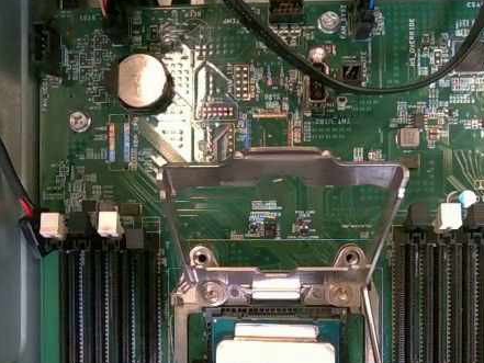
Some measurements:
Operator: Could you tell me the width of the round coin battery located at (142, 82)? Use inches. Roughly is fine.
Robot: about 1 in
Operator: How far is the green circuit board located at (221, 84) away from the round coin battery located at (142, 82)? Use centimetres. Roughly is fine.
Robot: about 3 cm
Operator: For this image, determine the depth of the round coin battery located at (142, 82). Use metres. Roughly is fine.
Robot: about 0.16 m
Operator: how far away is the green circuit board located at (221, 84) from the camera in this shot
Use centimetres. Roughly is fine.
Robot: about 16 cm
